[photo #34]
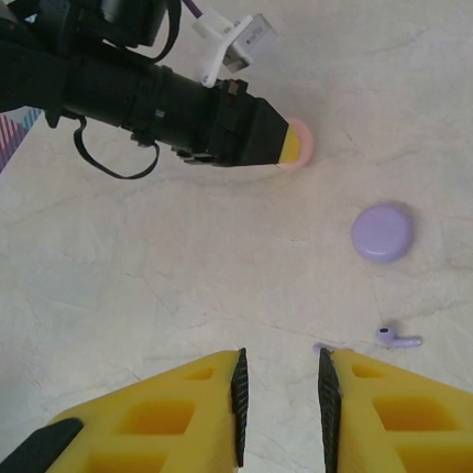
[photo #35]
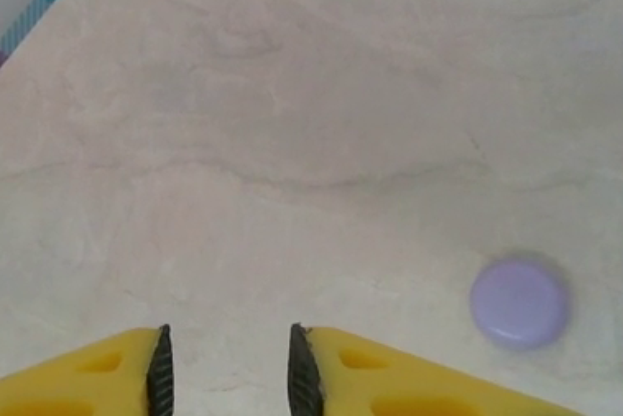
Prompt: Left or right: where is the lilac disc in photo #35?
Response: Right

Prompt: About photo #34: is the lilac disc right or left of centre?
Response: Right

